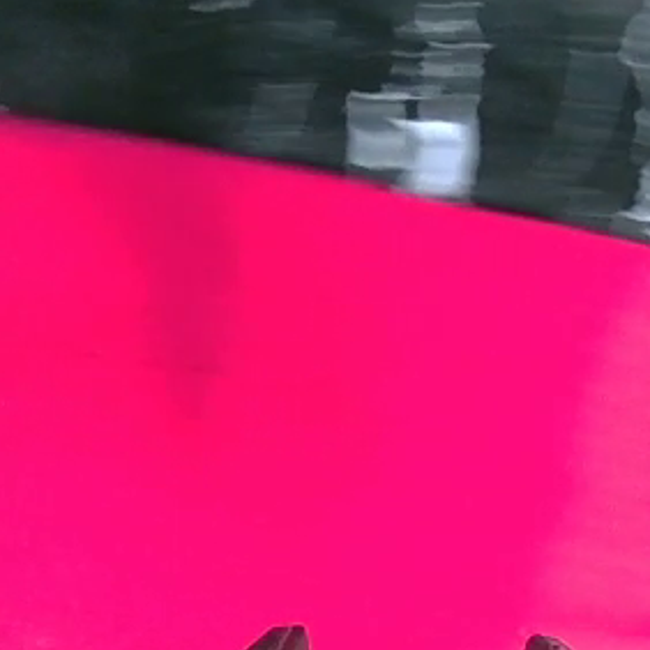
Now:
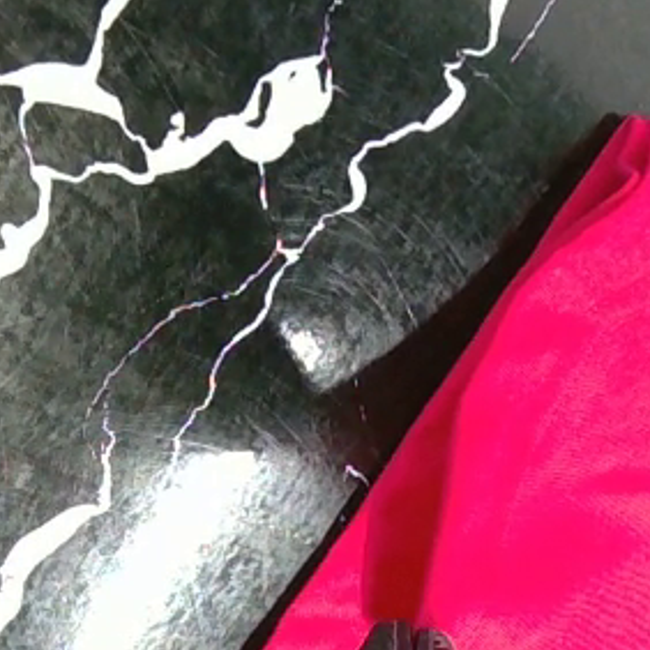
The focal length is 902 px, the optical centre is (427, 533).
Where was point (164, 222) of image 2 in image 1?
out of view
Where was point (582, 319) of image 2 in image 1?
out of view
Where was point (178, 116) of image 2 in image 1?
out of view
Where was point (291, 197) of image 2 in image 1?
out of view
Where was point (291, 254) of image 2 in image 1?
out of view
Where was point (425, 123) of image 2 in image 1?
out of view
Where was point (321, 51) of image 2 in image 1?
out of view
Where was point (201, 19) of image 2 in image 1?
out of view
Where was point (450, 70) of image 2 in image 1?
out of view
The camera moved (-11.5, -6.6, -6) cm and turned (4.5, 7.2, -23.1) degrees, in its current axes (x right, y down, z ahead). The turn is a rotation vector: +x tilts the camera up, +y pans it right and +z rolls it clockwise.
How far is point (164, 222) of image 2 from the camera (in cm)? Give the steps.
Match in image 1: out of view, so can't triangulate
Estimated depth ≈ 15.7 cm
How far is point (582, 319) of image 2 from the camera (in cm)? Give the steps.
Match in image 1: out of view, so can't triangulate
Estimated depth ≈ 18.0 cm
